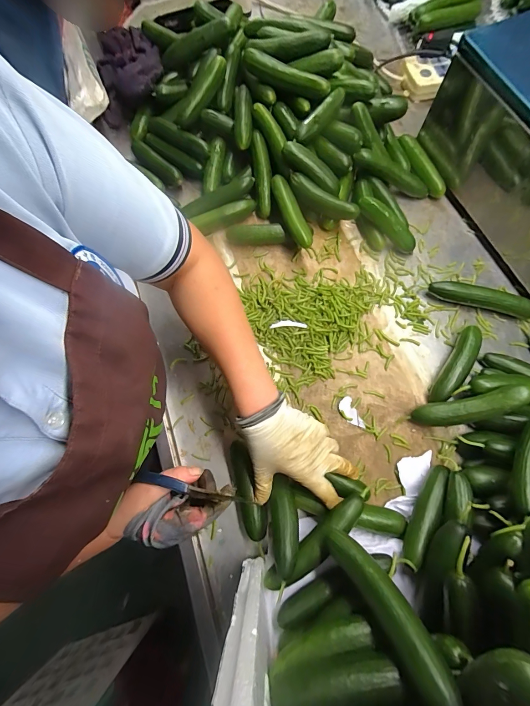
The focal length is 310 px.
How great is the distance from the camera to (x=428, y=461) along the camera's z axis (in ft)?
1.366

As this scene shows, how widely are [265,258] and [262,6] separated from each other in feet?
2.183

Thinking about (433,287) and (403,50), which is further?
(403,50)

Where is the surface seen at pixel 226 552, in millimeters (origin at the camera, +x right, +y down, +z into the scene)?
(-49, 257, 394)

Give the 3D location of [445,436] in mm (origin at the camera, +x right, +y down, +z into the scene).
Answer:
(255, 117, 431)

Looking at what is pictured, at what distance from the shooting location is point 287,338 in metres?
0.467

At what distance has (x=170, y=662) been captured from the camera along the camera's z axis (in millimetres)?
960

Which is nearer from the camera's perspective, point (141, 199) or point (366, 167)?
point (141, 199)

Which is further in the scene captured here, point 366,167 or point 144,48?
point 144,48

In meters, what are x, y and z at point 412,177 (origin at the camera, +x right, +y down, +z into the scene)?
(0.251, -0.300, 0.522)

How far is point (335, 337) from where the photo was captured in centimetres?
46.7

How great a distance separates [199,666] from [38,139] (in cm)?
135.3

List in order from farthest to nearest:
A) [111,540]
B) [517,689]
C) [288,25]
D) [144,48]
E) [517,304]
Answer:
[144,48], [288,25], [517,304], [111,540], [517,689]

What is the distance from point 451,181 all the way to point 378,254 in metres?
0.178

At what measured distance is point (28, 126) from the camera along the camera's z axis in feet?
0.576

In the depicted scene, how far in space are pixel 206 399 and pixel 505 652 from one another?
374 millimetres

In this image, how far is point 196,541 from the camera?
1.304ft

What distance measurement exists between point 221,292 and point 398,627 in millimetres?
351

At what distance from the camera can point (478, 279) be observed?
0.505 metres

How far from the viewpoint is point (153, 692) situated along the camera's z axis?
94.4cm

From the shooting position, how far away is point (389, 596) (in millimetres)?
271

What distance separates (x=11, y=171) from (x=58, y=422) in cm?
15.3

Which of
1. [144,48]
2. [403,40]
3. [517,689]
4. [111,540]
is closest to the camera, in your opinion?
[517,689]
